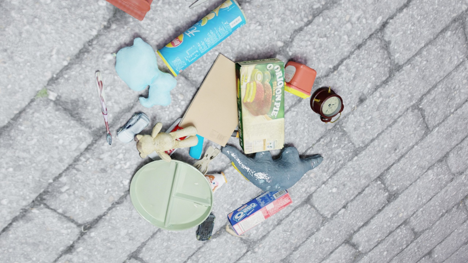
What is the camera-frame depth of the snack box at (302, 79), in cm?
89.2
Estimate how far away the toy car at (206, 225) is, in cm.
104.6
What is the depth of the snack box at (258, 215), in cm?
107.2
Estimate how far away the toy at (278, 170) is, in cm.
101.0
